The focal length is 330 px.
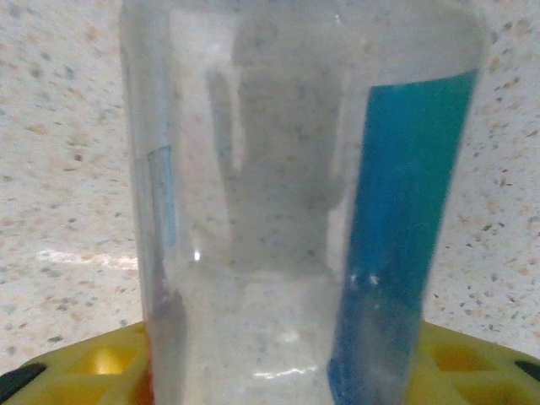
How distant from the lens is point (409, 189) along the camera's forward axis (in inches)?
4.46

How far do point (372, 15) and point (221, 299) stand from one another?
0.349 feet

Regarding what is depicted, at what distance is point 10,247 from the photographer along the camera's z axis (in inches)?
4.48

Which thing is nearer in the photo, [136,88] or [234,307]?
[136,88]

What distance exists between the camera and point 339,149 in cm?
10.8

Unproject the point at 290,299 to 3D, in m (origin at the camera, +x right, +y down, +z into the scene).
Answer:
(0.007, 0.035, 0.122)

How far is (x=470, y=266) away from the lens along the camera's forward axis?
122mm

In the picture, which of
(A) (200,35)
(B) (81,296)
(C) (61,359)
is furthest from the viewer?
(B) (81,296)

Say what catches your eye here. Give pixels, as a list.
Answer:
- clear blue-labelled bottle (254,212)

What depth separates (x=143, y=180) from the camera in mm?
109

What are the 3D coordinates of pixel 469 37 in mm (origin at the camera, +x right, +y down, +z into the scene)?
(61, -52, 100)

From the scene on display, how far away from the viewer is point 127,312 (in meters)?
0.122

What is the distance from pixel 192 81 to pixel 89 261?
7.2 centimetres

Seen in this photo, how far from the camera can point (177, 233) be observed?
114 mm

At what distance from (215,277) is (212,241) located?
1.4 cm

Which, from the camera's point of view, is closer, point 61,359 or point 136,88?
point 61,359

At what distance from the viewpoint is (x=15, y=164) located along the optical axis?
10.6 cm

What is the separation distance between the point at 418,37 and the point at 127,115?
0.093 metres
